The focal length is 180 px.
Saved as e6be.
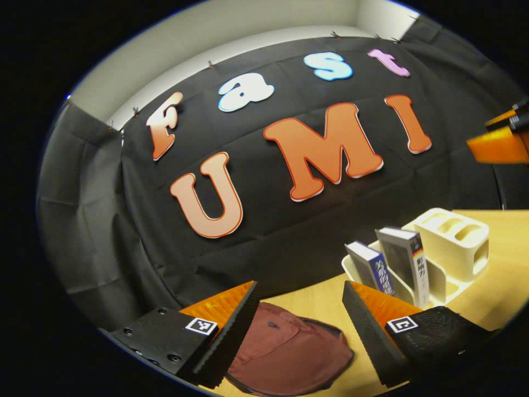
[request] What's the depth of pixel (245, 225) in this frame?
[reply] about 22.8 inches
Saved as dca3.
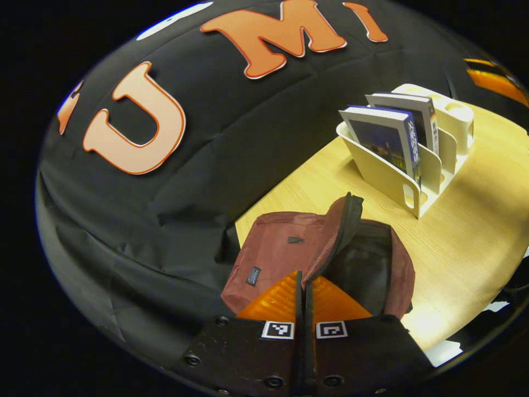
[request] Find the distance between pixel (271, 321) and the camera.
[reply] about 2.7 inches
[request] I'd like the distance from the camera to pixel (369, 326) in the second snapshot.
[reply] about 2.0 inches
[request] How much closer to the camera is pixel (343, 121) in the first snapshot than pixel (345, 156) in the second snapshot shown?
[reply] 3.6 inches
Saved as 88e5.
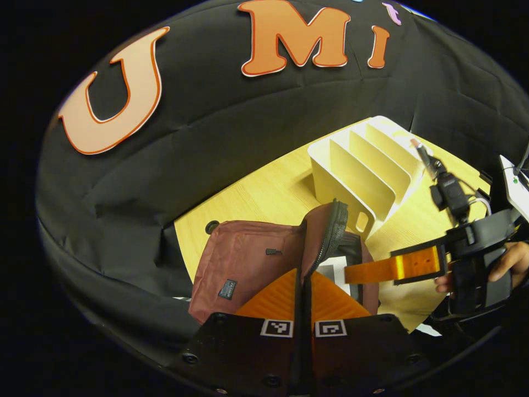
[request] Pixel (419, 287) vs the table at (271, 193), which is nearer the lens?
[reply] pixel (419, 287)
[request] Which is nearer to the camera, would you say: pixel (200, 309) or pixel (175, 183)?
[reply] pixel (200, 309)
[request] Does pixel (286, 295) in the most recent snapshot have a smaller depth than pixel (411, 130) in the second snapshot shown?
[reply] yes
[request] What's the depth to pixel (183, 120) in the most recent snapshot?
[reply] about 13.4 inches
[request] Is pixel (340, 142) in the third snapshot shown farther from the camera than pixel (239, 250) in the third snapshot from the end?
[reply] no
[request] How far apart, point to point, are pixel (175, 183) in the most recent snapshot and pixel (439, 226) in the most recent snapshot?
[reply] about 31.3 inches
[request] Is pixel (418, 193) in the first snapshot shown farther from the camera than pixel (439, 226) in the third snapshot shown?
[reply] yes
